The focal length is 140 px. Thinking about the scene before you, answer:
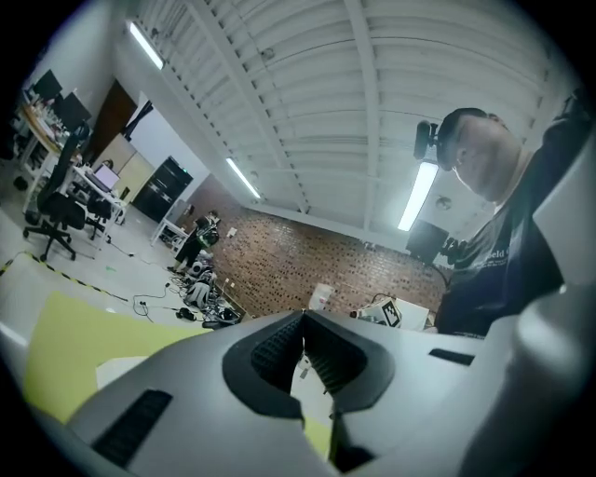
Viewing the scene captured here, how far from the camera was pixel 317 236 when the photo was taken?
302.0cm

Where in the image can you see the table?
[64, 344]

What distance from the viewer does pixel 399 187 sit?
1.729 metres

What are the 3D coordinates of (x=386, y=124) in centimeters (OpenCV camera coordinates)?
(92.2, -125.9, 112.9)

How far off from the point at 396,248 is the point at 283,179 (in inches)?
104.88

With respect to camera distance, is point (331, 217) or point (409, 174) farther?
point (331, 217)

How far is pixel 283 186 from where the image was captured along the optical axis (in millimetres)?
3141

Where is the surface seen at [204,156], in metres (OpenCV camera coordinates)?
(-2.390, -2.059, 2.767)

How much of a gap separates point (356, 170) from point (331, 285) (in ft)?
6.397

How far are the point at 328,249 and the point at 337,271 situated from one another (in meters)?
0.500

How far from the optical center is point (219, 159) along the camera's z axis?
2875 millimetres

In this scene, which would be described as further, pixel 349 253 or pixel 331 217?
pixel 331 217

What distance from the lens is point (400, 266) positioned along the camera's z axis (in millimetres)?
2181

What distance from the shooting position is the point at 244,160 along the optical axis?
2859 millimetres

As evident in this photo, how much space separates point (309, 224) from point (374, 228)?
141.7cm

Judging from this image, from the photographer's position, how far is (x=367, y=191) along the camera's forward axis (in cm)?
190.5

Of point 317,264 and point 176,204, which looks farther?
point 176,204

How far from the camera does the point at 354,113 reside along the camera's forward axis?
46.85 inches
